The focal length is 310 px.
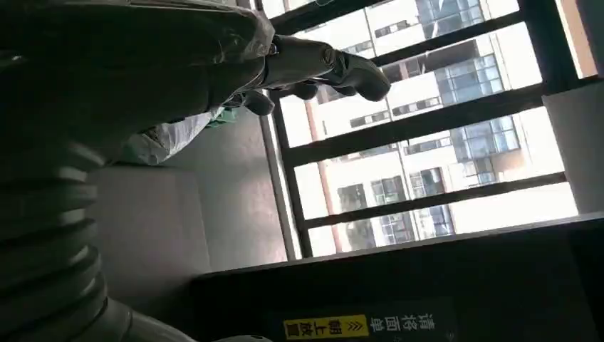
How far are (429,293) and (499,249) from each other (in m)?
0.075

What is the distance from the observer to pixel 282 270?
0.337m

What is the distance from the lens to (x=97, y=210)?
28.2 centimetres

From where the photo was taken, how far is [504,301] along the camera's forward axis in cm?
26.6

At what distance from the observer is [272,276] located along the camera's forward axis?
0.340m

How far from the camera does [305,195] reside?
2384 mm

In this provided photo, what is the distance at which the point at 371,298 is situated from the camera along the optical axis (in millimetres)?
304

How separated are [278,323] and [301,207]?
6.673 ft

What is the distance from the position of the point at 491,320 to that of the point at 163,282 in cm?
32.8

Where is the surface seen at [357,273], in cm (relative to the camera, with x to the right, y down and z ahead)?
(5.2, 10.3, 31.0)

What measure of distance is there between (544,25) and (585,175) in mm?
901

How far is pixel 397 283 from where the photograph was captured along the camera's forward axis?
0.296m

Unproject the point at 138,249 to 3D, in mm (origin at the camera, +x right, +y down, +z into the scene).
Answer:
(-174, 79, 313)

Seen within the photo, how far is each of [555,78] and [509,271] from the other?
6.702ft

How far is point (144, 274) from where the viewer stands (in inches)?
12.33

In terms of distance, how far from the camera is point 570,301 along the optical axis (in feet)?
0.823

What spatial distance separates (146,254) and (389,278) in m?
0.253

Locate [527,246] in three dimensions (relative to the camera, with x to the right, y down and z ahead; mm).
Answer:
(193, 65, 263)
